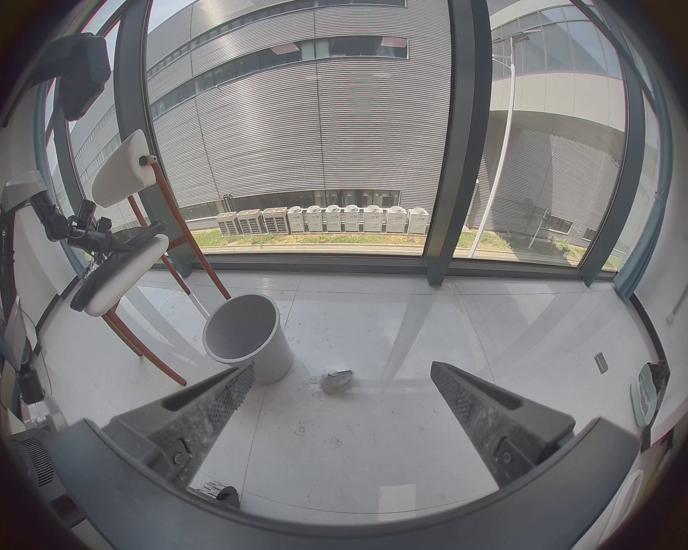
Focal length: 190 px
Question: Does the camera see point (x=315, y=302) from a shorter distance than point (x=485, y=362)? Return a boolean.
Answer: False

Question: Of point (x=483, y=247) and point (x=266, y=116), which is a longer way from the camera?
Answer: Point (x=483, y=247)

Question: Measured from the camera, is point (x=311, y=433) farther than point (x=509, y=226)? Return a boolean.
Answer: False

Question: How far from the camera would you say point (x=341, y=138) is?
Answer: ~64.4 centimetres

Question: Distance of point (x=315, y=302) relative to point (x=341, y=138)?
Answer: ~70.5 centimetres

Question: Please give distance of point (x=509, y=226) from point (x=483, y=247).
Answer: ~19.2 centimetres

